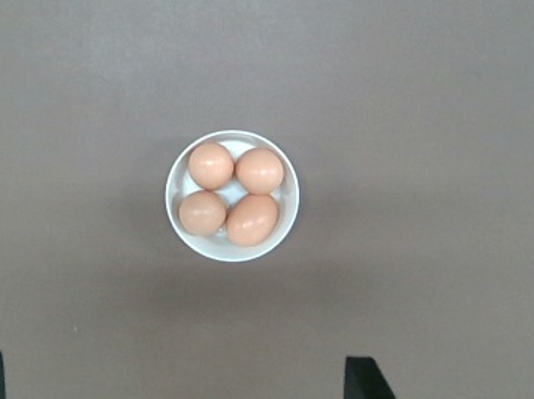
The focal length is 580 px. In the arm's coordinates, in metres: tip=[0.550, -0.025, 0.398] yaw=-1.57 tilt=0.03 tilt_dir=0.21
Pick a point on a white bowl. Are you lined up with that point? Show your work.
White bowl: pixel (180, 187)
Spot straight below the gripper: (204, 190)
Gap right in the image ~ -0.022 m
Gap up in the image ~ 0.000 m
Image right, in the arm's axes = (cos(yaw), sin(yaw)) = (cos(-1.57), sin(-1.57)) = (0.001, -1.000)
Image up, in the arm's axes = (-sin(yaw), cos(yaw)) = (1.000, 0.001)
Move = gap right * image right + gap up * image up = -0.022 * (0.001, -1.000) + 0.000 * (1.000, 0.001) = (0.000, 0.022) m
Target = tip + move = (0.550, -0.025) + (0.000, 0.022) = (0.550, -0.003) m
Distance to move = sqrt(0.000**2 + 0.022**2) = 0.022 m
Lined up (within 0.02 m)? 0.022 >= 0.02, so no
